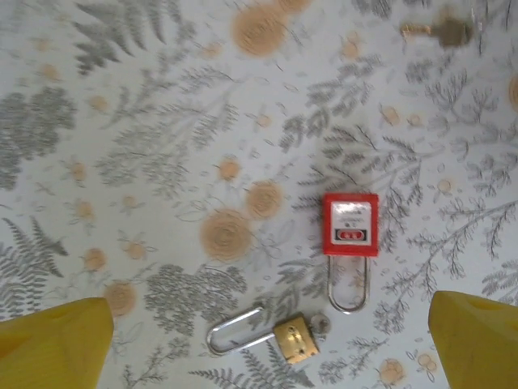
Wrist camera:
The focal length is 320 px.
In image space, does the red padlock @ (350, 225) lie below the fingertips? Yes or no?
No.
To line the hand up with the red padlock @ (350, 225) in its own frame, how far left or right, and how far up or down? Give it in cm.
The sideways and vertical offset from the gripper's axis to the red padlock @ (350, 225) is 6.1 centimeters to the right and 4.6 centimeters down.
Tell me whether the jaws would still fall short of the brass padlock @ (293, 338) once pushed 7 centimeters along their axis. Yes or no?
Yes.
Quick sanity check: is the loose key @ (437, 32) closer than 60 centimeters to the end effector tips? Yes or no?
Yes.
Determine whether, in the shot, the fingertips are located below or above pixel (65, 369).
The fingertips appear above pixel (65, 369) in the shot.
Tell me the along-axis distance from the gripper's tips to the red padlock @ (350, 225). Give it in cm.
Looks like 12.4 centimeters.
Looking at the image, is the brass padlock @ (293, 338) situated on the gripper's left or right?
The answer is right.
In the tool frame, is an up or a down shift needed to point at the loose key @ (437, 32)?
In the end effector's frame, the vertical direction toward the loose key @ (437, 32) is up.
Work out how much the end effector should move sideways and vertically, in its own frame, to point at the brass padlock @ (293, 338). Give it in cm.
Move the gripper 2.1 centimeters to the right and 12.4 centimeters down.
